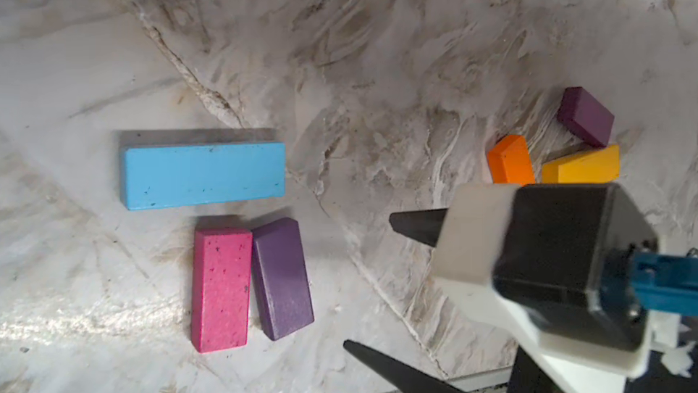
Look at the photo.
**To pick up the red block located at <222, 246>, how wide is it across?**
About 3.0 cm

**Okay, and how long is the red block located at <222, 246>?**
About 6.1 cm

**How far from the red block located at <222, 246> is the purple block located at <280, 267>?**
About 3.9 cm

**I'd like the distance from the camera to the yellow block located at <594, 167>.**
About 42.3 cm

